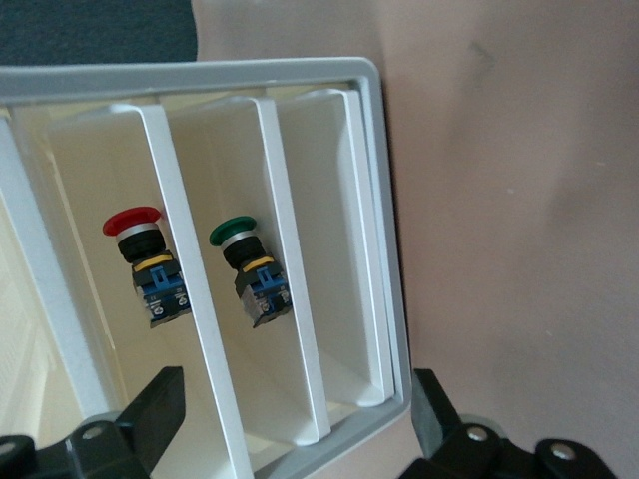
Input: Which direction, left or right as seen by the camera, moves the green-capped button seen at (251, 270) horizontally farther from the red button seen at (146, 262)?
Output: right
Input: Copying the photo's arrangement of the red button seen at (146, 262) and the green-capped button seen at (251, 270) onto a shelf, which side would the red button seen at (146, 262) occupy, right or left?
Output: left
